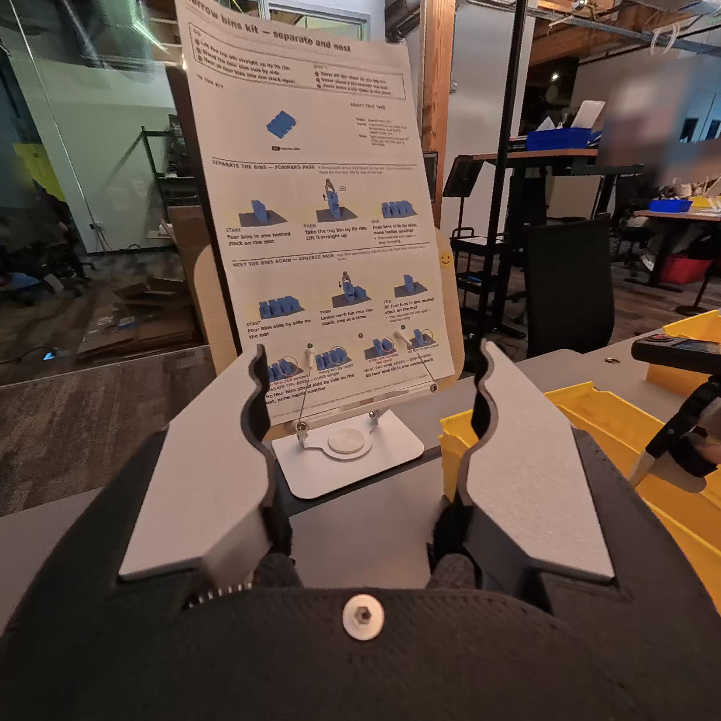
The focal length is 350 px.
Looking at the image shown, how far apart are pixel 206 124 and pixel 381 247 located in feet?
0.731

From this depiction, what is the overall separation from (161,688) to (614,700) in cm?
5.6

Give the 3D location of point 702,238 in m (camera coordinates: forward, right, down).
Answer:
(3.695, 3.716, -1.309)

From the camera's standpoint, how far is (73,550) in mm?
64

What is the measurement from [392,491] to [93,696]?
0.488 m

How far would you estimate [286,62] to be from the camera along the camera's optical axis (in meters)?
0.407

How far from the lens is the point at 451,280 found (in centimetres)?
50.9

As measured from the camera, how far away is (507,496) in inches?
2.73

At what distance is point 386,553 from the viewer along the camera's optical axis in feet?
1.367

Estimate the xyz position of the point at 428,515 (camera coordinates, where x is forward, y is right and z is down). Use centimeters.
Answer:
(46.2, 9.3, 20.9)

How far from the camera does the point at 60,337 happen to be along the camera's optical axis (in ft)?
9.879

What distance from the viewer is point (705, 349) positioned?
347 mm

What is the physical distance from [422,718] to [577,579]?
3.3 cm

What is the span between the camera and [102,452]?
168.7cm

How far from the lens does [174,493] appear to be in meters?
0.074

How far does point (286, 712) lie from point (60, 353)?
3.469m

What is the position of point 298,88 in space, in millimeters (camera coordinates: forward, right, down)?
(413, -68, -307)

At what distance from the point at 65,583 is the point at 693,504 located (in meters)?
0.532
